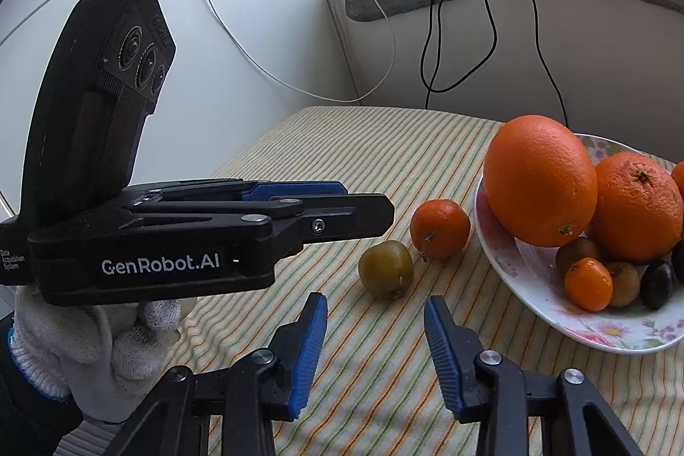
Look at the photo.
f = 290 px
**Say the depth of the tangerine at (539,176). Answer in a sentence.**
Measured from the camera, the tangerine at (539,176) is 0.11 metres away.

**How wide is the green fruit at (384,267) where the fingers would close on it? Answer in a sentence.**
A grasp on the green fruit at (384,267) requires a jaw opening of about 0.03 metres.

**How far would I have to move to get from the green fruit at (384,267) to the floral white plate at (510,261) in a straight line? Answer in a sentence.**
The 3D distance between the green fruit at (384,267) and the floral white plate at (510,261) comes to 0.07 metres.

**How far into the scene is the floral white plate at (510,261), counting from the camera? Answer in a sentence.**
By my estimate, the floral white plate at (510,261) is 0.14 metres from the camera.

